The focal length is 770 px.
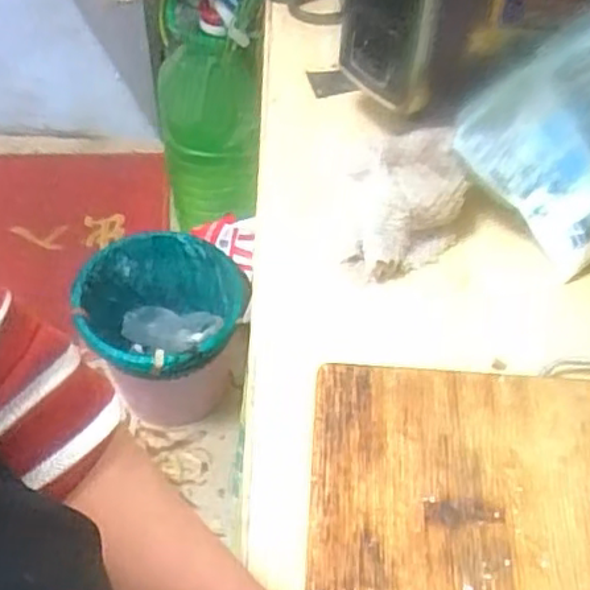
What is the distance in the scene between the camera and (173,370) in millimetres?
1226

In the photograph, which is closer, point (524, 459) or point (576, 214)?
point (524, 459)

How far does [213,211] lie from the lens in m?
1.590

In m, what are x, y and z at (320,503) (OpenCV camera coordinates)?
(0.014, 0.116, 0.422)

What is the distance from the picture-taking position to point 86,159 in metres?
1.921

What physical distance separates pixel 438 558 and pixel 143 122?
1864mm

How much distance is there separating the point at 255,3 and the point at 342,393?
948 millimetres

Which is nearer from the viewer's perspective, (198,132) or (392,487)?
(392,487)

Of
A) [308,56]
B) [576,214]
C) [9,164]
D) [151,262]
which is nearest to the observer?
[576,214]

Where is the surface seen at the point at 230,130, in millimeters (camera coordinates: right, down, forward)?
(-121, -307, 1469)

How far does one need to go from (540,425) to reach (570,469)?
3.1 centimetres

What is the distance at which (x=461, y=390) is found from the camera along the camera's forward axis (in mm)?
466

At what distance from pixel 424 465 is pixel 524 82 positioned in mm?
279

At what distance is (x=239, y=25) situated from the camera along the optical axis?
4.267ft

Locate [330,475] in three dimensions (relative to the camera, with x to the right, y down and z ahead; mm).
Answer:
(20, 102, 429)

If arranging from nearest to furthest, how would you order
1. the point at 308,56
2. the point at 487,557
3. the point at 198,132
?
1. the point at 487,557
2. the point at 308,56
3. the point at 198,132

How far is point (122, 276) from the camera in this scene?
4.430ft

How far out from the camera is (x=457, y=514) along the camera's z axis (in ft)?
1.374

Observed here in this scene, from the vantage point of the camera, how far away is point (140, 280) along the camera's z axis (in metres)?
1.354

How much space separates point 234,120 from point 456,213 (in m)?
0.949

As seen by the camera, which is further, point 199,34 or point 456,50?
point 199,34

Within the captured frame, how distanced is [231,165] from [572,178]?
1.005 meters

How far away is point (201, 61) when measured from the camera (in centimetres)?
143.5
